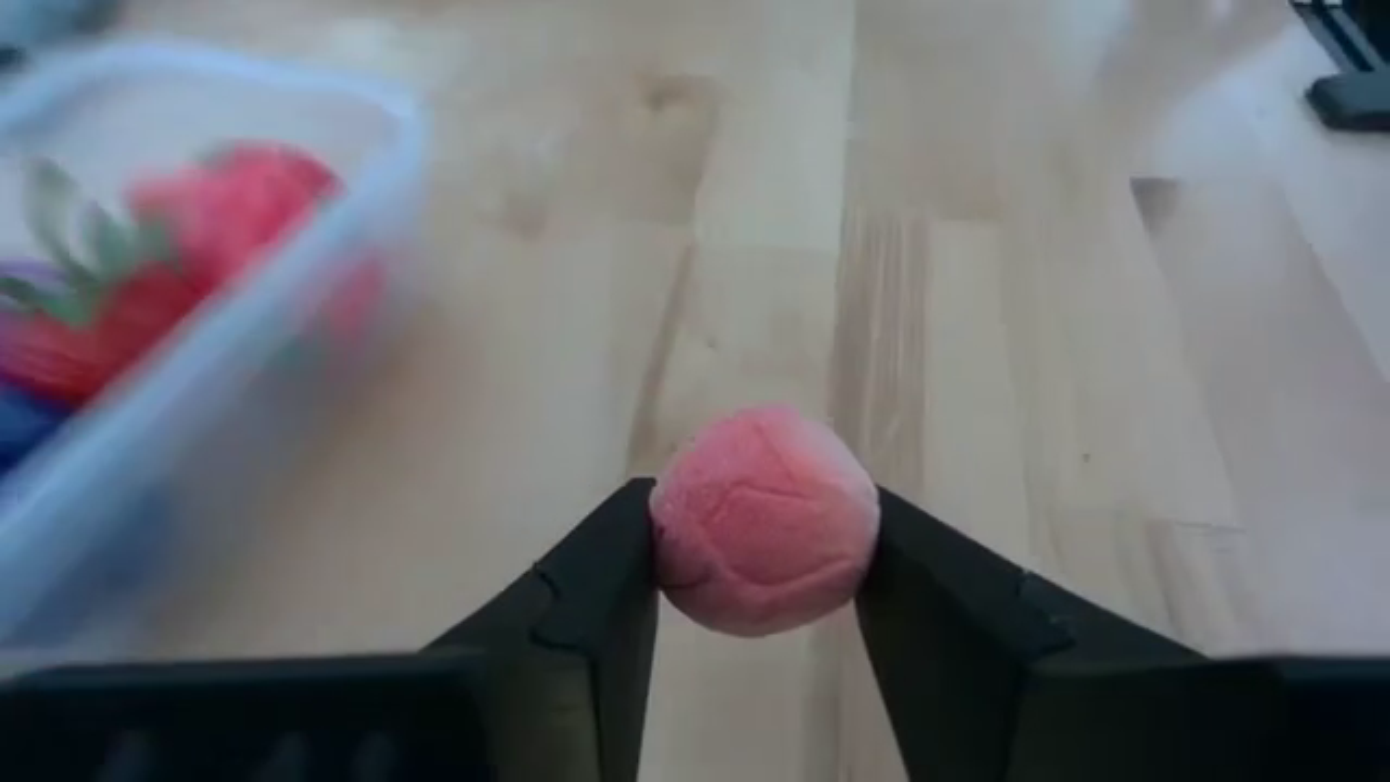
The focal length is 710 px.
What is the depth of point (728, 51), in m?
0.296
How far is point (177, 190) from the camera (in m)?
0.159
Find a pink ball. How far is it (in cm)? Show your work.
Location: (765, 522)
Edges: (743, 412), (787, 629)
Apparent span = √((787 − 743)² + (629 − 412)²) = 221 px
Real span ≈ 2.8 cm
Depth = focal length × real span ÷ apparent span = 710 × 2.8 ÷ 221 = 9.0 cm
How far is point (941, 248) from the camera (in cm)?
21.6
